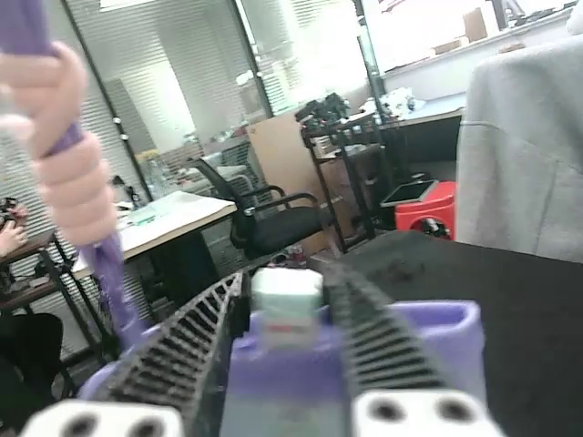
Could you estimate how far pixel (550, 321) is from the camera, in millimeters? 364 mm
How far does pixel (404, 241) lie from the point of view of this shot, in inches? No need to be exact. 24 in
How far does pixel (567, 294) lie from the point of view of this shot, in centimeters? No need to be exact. 39 cm
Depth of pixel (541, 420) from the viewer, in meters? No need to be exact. 0.28 m
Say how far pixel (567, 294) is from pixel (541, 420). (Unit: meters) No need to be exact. 0.15 m
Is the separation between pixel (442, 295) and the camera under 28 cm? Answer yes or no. no
